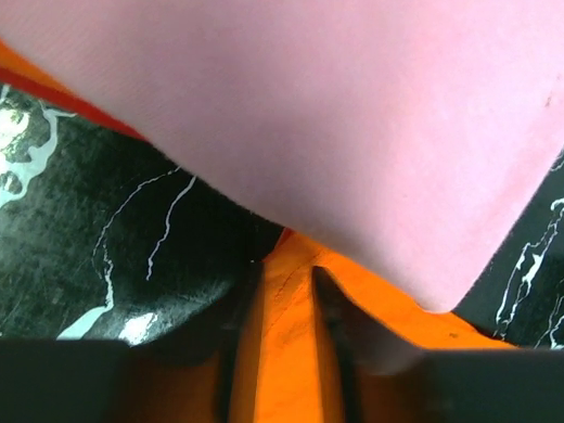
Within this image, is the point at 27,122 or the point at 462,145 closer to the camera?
the point at 462,145

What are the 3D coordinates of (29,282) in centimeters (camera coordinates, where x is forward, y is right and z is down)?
(12.8, -7.6, 2.1)

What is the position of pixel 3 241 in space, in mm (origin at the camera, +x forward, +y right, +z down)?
(122, -80, 9)

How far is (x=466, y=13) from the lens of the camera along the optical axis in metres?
0.077

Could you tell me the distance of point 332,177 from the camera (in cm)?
7.6

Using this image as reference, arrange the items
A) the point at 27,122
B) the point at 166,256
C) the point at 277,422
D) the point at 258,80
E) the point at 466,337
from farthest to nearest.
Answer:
the point at 466,337 > the point at 277,422 > the point at 166,256 > the point at 27,122 > the point at 258,80

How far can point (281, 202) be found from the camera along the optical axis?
3.08 inches

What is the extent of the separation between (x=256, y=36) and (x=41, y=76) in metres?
0.047

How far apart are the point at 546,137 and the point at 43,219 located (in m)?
0.139

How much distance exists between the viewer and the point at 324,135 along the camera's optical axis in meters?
0.072

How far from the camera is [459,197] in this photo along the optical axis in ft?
0.310

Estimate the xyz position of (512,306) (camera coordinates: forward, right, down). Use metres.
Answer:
(0.214, 0.120, 0.049)

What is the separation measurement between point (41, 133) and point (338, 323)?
0.095 m

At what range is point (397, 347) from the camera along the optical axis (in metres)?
0.076

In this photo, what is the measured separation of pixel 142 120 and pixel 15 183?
0.248 feet

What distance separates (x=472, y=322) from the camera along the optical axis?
0.678 feet

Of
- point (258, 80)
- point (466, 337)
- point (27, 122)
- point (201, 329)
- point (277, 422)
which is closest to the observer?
point (258, 80)

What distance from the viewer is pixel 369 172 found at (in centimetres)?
7.9

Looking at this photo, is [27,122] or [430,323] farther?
[430,323]

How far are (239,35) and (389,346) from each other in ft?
0.194

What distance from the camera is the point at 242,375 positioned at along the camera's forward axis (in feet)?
0.329

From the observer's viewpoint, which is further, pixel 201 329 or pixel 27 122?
pixel 27 122

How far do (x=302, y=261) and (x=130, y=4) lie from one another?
0.111 m
